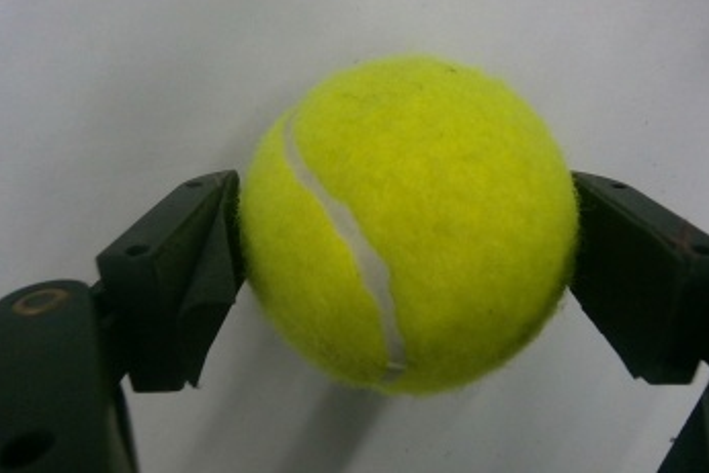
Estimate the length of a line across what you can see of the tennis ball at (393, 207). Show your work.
Physical span ≈ 5.8 cm
Opposite edges: (301, 104), (519, 346)
Span in the image = √((519 − 301)² + (346 − 104)²) = 326 px
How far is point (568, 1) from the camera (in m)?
0.133
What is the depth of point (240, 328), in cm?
12.7
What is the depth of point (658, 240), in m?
0.075
